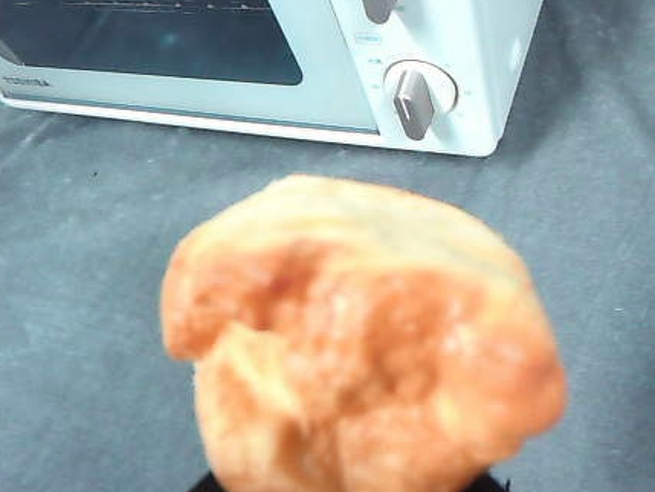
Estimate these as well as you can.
(1) Estimate the camera's range to point [300, 266]. A rough figure will do.
Solution: Roughly 3 inches.
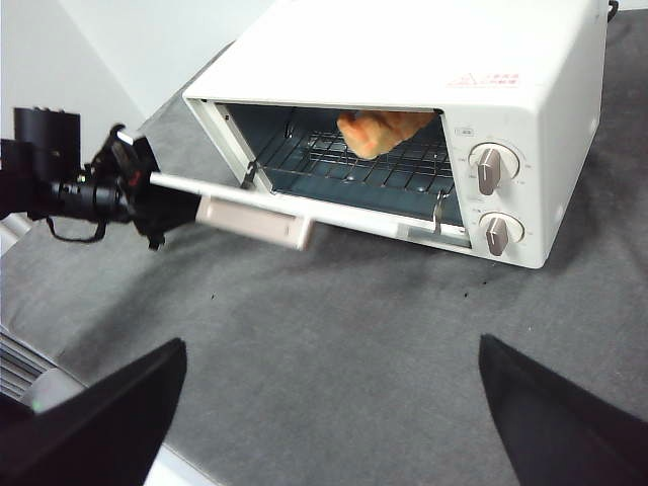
(2) Estimate the camera's range to point [514, 339]. A rough figure will do.
Solution: Roughly 16 inches.
